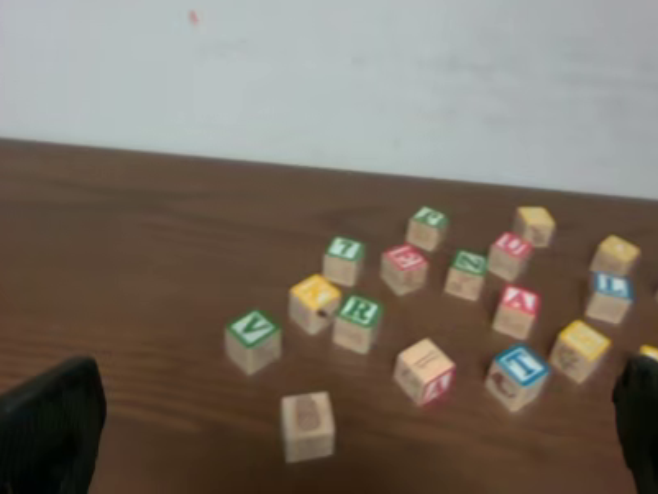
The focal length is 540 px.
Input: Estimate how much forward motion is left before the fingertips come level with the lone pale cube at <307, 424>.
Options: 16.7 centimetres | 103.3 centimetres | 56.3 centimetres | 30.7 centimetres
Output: 16.7 centimetres
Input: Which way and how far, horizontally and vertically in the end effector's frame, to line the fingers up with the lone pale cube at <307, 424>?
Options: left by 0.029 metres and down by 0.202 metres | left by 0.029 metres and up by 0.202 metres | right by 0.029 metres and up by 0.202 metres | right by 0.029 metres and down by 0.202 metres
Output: left by 0.029 metres and down by 0.202 metres
